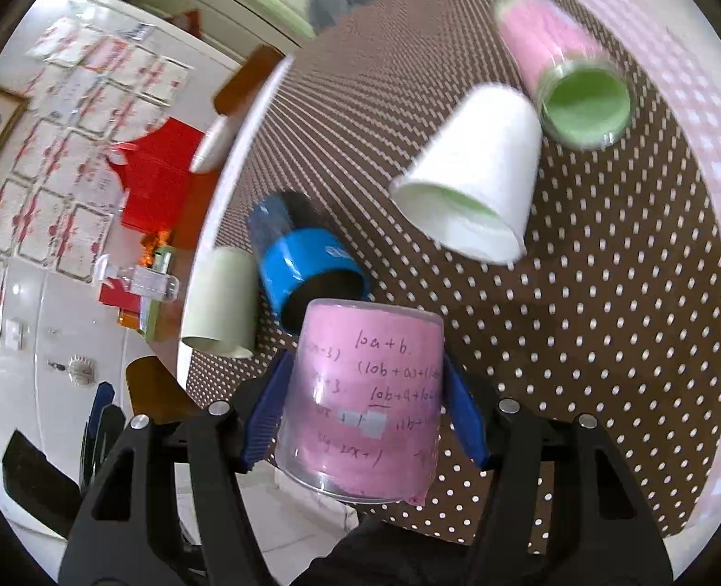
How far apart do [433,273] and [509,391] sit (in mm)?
87

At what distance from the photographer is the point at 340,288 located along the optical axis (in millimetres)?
194

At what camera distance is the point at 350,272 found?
0.181 meters

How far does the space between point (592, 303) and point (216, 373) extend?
1.293 ft

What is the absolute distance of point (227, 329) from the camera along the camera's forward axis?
0.240 meters

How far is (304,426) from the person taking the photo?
88 millimetres

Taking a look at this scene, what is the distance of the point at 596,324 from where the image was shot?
0.360ft

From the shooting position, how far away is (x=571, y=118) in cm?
11.8

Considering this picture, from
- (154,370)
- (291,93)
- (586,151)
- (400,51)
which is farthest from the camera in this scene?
(154,370)

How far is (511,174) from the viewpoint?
108 millimetres

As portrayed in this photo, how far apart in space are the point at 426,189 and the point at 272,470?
1708mm

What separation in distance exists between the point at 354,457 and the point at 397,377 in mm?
30

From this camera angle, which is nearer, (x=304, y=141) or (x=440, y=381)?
(x=440, y=381)

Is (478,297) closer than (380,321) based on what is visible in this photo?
No

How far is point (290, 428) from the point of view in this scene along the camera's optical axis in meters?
0.092

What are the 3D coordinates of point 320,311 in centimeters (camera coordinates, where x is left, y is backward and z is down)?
(1.4, -9.6, 0.6)

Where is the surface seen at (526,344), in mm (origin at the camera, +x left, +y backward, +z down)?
(-89, -134, 28)

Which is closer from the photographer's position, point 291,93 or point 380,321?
point 380,321

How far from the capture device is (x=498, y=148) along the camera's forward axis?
4.26 inches

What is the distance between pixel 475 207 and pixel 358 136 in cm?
16.6

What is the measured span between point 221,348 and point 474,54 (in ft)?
1.368

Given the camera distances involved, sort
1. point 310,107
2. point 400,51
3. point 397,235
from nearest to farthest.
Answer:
1. point 397,235
2. point 400,51
3. point 310,107

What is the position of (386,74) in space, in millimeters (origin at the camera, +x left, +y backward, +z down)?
(-30, -270, -261)
